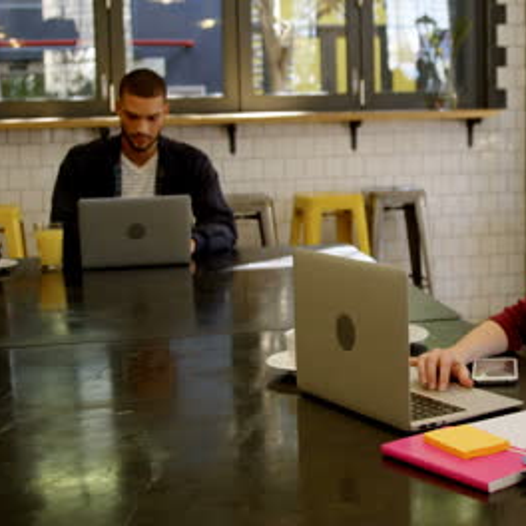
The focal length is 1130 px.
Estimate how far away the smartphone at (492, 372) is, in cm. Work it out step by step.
Edges: (470, 372), (518, 370)
Real size across the view ≈ 8.4 cm
Apparent size = √((518 − 470)² + (372 − 370)²) = 48 px
Depth = focal length × real size / apparent size = 1130 × 8.4 / 48 = 197.8 cm
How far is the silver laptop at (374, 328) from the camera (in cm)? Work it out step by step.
Edges: (294, 313), (521, 401)
Real size across the view ≈ 38.1 cm
Apparent size = √((521 − 294)² + (401 − 313)²) = 243 px
Depth = focal length × real size / apparent size = 1130 × 38.1 / 243 = 177.2 cm
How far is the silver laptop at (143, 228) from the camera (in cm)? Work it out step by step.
Edges: (78, 232), (192, 228)
Real size across the view ≈ 34.6 cm
Apparent size = √((192 − 78)² + (232 − 228)²) = 114 px
Depth = focal length × real size / apparent size = 1130 × 34.6 / 114 = 343.0 cm
